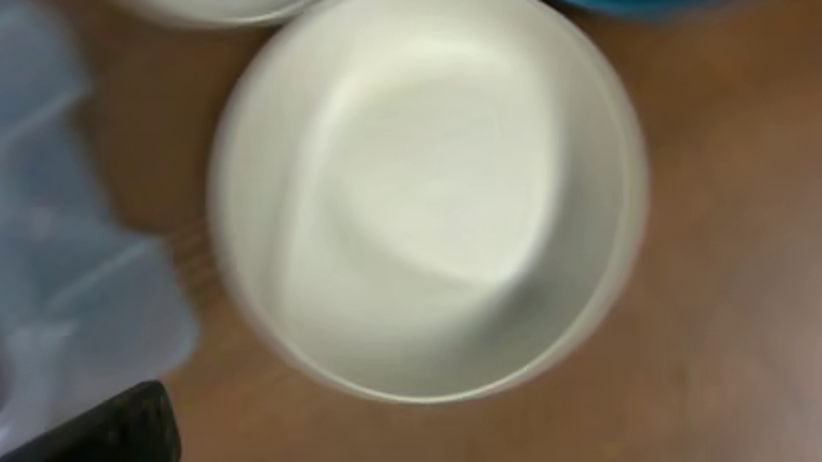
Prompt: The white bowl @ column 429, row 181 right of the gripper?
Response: nope

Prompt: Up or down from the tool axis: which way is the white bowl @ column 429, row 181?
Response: down

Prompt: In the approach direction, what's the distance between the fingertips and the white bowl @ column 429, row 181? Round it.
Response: 25 cm

